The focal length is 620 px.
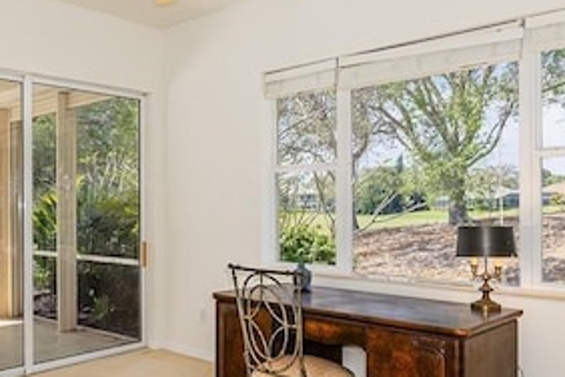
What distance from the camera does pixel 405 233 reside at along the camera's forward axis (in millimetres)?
4169

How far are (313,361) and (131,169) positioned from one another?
283 cm

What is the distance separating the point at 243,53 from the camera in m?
4.97

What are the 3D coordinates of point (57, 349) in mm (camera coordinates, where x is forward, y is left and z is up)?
(4895, 1879, -1345)

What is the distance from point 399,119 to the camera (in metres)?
4.22

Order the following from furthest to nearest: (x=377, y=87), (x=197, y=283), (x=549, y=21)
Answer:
1. (x=197, y=283)
2. (x=377, y=87)
3. (x=549, y=21)

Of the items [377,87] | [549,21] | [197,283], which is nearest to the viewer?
[549,21]

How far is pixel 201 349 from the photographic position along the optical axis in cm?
522

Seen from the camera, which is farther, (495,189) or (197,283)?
(197,283)

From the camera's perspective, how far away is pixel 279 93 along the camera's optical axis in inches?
188

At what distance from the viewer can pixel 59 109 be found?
16.2 feet

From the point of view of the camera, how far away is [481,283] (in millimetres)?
3607

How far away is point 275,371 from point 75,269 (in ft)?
8.35

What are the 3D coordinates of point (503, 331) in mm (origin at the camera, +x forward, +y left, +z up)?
(3332, -1120, -743)

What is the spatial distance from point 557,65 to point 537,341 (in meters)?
1.51

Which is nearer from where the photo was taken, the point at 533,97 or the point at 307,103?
the point at 533,97

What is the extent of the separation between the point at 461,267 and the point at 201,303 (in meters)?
2.26

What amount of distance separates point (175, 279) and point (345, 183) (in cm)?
192

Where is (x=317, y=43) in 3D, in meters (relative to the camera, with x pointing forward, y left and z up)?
(4.50, -0.23, 1.03)

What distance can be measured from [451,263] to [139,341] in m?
2.93

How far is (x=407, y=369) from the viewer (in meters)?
3.05

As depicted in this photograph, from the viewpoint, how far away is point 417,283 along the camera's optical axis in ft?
13.1

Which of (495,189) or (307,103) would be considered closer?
(495,189)
